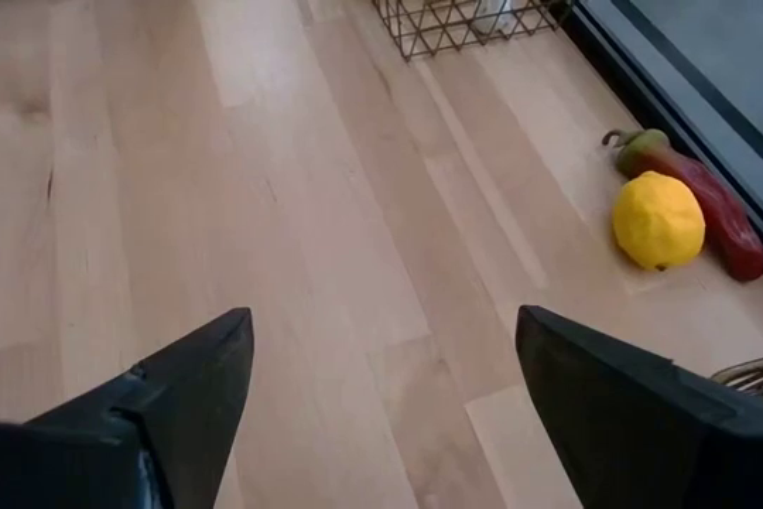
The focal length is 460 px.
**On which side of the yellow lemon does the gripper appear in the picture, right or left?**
left

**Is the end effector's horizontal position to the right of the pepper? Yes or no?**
no

